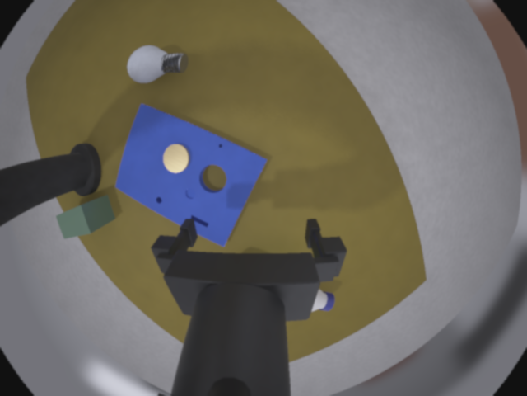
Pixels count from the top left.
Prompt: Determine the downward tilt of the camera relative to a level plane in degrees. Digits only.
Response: 75

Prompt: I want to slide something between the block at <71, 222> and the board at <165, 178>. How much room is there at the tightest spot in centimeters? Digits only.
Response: 3.9

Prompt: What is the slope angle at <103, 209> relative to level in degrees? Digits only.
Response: 90

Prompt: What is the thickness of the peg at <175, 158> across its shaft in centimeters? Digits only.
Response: 3.4

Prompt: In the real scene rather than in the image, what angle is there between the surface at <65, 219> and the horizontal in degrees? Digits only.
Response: 0

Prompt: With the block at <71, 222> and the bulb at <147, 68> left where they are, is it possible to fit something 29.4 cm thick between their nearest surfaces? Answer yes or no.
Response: No

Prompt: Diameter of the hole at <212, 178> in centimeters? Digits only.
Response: 3.4

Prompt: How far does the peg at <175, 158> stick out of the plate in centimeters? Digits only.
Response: 0.6

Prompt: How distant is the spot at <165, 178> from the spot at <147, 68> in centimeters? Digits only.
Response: 14.2

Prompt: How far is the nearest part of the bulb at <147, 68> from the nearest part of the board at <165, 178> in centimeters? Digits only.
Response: 2.8

